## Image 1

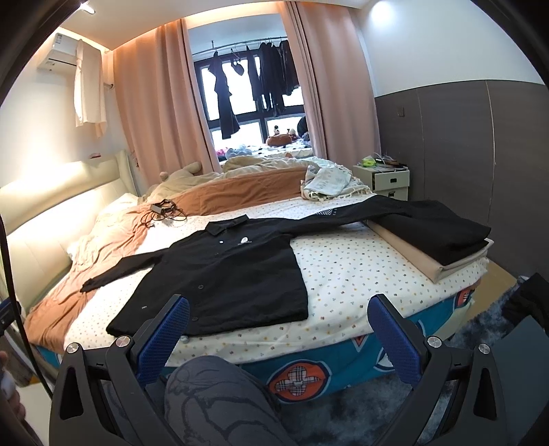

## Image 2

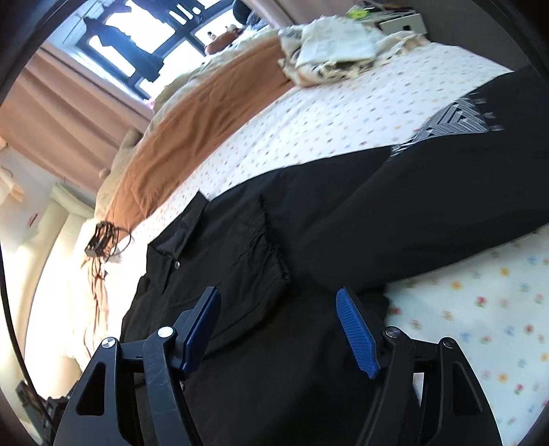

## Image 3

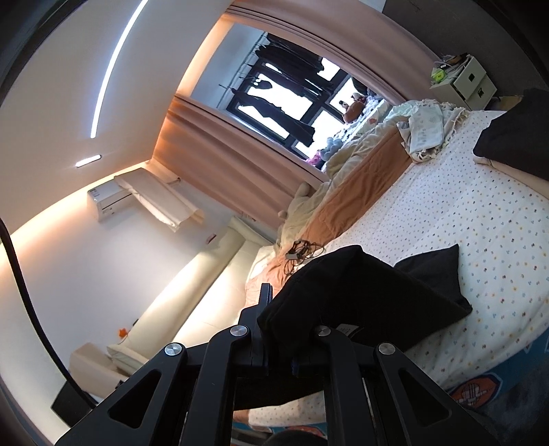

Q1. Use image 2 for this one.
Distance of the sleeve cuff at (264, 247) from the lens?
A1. The camera is 20 cm from the sleeve cuff at (264, 247).

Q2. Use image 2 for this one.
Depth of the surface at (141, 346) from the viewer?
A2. 6 cm or so.

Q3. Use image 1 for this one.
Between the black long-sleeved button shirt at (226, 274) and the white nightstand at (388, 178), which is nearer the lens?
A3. It's the black long-sleeved button shirt.

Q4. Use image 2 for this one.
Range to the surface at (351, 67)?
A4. Approximately 30 cm.

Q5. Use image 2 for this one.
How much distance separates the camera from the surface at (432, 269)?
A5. 11 cm.

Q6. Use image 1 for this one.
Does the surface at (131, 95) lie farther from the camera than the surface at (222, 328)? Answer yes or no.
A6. yes

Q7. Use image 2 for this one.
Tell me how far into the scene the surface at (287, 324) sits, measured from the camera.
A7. Around 16 cm.

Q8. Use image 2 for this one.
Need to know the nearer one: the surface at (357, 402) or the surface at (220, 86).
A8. The surface at (357, 402) is closer to the camera.

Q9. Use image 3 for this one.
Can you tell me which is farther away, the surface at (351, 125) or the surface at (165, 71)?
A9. I'd go with the surface at (351, 125).

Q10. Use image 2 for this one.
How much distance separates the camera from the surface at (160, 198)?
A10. Roughly 57 cm from the viewpoint.

